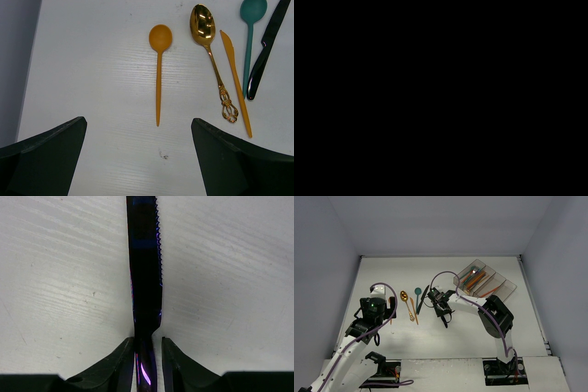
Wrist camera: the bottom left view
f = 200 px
Query: Would a 0.01 m advance of the TCP along its approach vector fall short of the black knife at (144, 267)? Reply YES or NO.
Result: YES
